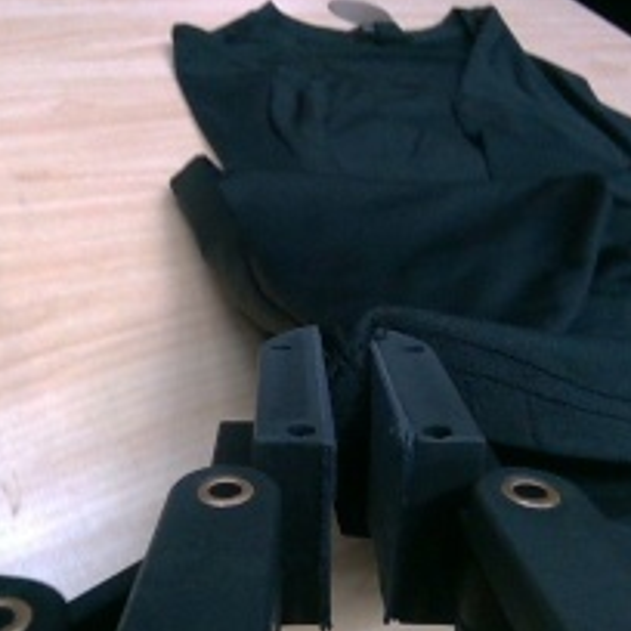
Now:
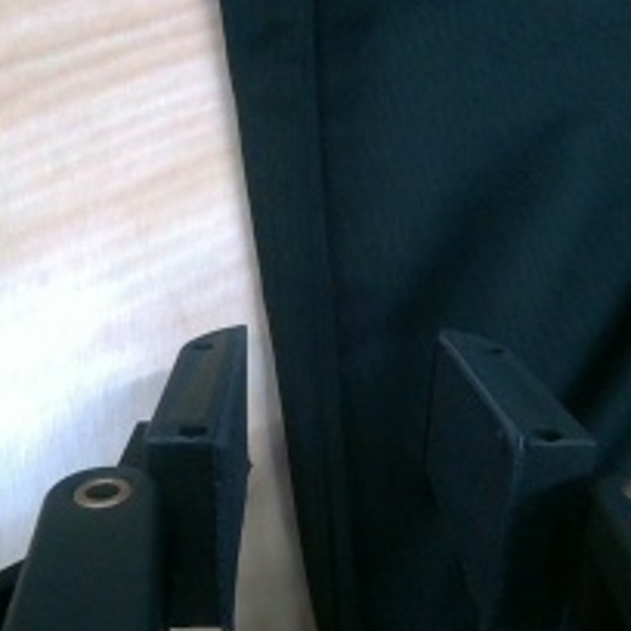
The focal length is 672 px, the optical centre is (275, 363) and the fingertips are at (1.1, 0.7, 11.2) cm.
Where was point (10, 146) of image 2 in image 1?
[58, 402]
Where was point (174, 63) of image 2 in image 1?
[161, 352]
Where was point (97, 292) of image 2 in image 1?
[107, 499]
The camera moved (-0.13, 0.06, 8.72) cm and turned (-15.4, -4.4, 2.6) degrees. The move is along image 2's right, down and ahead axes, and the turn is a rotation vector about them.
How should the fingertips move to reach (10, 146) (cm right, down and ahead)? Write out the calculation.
Same point in image 1: (58, 402)
Lens distortion: small
With the camera's turn undone = (58, 402) rotated by (15.4, 4.4, -2.6) degrees = (108, 229)
Shift in x = 108 - 10 = 98 px
Pixels from centre = 108 - 275 = -167 px
Depth = (focal length * move right - pixels from centre * move ahead) / shift = (672 * (-0.13) - (-167) * 8.72) / 98 = (-87.36 - (-1456.24)) / 98 = 1368.88 / 98 = 14.0 cm
Right of the camera = (x - centre x) * depth / focal length = (10 - 275) * 14.0 / 672 = -5.5 cm
Down from the camera = (y - centre y) * depth / focal length = (146 - 363) * 14.0 / 672 = -4.5 cm
From the fingertips = (right, down, depth) - fingertips = (-5.5, -4.5, 14.0) - (1.1, 0.7, 11.2) = (-6.6, -5.2, 2.8) cm
Between the fingers? no
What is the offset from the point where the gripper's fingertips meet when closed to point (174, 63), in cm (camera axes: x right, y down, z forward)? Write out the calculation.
Same point in image 1: (161, 352)
Lens distortion: small
With the camera's turn undone = (161, 352) rotated by (15.4, 4.4, -2.6) degrees = (206, 171)
Shift in y = 171 - 63 = 108 px
Pixels from centre = 171 - 363 = -192 px
Depth = (focal length * move down - pixels from centre * move ahead) / shift = (672 * 0.06 - (-192) * 8.72) / 108 = (40.32 - (-1674.24)) / 108 = 1714.56 / 108 = 15.9 cm
Right of the camera = (x - centre x) * depth / focal length = (174 - 275) * 15.9 / 672 = -2.4 cm
Down from the camera = (y - centre y) * depth / focal length = (63 - 363) * 15.9 / 672 = -7.1 cm
From the fingertips = (right, down, depth) - fingertips = (-2.4, -7.1, 15.9) - (1.1, 0.7, 11.2) = (-3.5, -7.8, 4.7) cm
Between the fingers? no
